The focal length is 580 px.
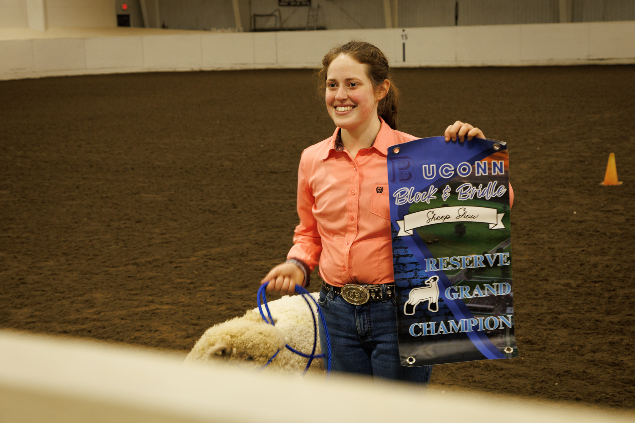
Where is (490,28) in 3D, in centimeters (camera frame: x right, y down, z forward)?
(662, -701, 2212)

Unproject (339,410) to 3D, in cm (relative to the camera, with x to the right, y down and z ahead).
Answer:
(2, 15, 45)

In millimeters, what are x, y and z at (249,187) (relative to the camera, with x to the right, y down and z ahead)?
(-905, -319, 7719)

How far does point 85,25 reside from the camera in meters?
27.4

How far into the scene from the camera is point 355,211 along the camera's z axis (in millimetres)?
2016

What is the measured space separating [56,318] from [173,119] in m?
9.09

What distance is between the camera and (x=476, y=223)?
6.02 ft

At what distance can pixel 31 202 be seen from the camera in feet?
24.0

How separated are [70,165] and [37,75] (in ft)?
52.9

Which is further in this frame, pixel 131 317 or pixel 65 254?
pixel 65 254

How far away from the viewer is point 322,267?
2.14 meters

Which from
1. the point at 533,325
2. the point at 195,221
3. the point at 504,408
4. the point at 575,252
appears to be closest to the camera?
the point at 504,408

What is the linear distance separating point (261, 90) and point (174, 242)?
39.7 ft

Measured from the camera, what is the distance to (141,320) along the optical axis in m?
4.21

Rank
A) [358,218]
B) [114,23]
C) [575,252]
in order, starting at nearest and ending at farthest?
[358,218], [575,252], [114,23]

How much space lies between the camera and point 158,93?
677 inches

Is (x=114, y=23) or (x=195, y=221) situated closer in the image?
(x=195, y=221)

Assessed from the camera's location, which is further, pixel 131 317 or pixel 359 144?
pixel 131 317

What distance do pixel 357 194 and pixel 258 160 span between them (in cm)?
719

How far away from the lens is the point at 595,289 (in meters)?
4.49

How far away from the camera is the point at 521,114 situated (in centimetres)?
1184

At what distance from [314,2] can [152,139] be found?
2261 cm

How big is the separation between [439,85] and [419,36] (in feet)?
22.7
